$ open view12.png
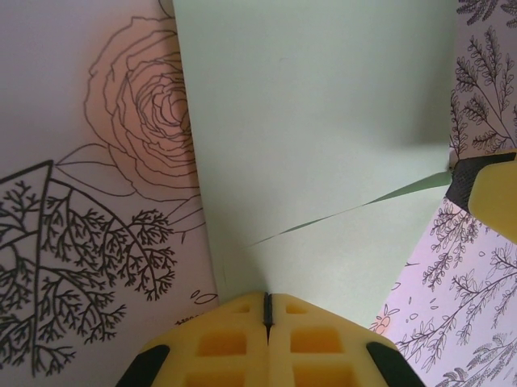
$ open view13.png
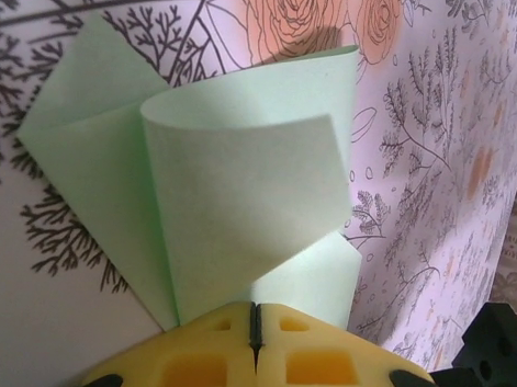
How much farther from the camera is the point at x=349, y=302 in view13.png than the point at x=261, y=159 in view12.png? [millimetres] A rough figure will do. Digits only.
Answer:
52
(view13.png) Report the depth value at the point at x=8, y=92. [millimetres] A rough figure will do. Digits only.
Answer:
47
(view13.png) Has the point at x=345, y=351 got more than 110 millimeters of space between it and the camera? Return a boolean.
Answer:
False
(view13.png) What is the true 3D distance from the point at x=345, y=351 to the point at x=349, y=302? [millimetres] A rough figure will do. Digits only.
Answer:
67
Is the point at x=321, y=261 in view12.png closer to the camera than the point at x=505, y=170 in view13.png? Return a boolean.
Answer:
True
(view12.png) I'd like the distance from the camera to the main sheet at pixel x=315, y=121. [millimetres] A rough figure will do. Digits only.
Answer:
90
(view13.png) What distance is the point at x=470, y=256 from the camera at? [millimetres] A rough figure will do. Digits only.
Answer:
376
